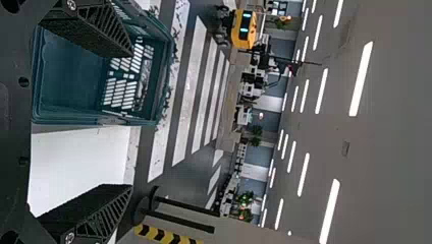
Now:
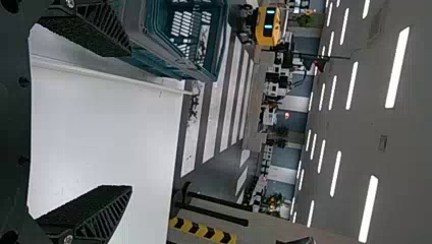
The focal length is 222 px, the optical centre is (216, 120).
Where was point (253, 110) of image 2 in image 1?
[227, 109]
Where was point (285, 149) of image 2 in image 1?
[259, 148]
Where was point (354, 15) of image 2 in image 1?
[326, 23]
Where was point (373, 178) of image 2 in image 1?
[335, 182]
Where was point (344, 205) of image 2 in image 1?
[310, 205]
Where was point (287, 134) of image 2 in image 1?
[261, 133]
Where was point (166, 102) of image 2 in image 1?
[107, 136]
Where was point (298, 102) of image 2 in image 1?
[272, 102]
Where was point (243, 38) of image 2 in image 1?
[218, 39]
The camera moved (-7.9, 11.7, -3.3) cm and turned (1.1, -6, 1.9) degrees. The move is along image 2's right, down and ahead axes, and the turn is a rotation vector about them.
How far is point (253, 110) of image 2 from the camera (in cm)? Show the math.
Match in image 1: (227, 109)
Lens distortion: small
Without the rotation = (227, 109) rotated by (-1.1, 6, -1.9) degrees = (250, 112)
Shift in x = 250 - 253 = -3 px, too small to triangulate
Estimated depth ≈ 717.5 cm
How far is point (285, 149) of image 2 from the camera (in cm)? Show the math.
Match in image 1: (259, 148)
Lens distortion: small
Without the rotation = (259, 148) rotated by (-1.1, 6, -1.9) degrees = (285, 151)
Shift in y = 151 - 149 = 2 px, too small to triangulate
Estimated depth ≈ 1490.1 cm
